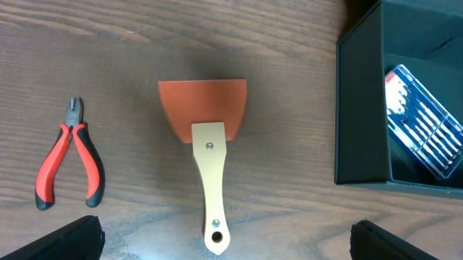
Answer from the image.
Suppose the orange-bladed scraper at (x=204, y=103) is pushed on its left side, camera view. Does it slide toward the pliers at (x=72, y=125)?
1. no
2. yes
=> 1
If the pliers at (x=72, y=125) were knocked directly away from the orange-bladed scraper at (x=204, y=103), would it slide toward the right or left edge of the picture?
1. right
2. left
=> 2
